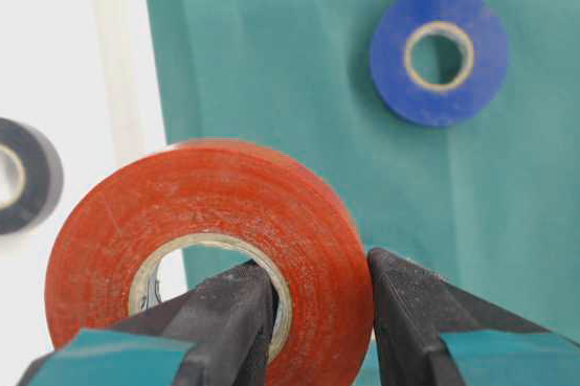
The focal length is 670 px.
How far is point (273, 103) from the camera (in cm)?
39.1
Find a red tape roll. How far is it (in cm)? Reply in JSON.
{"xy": [246, 193], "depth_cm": 14.0}
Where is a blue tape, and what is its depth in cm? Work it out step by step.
Location: (440, 107)
Endpoints: (371, 63), (507, 63)
Size in the image = 507 - 371 = 136 px
Physical size ≈ 7.5 cm
Depth = focal length * physical size / size in the image = 670 * 7.5 / 136 = 36.9 cm
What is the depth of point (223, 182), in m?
0.139
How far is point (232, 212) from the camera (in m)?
0.142
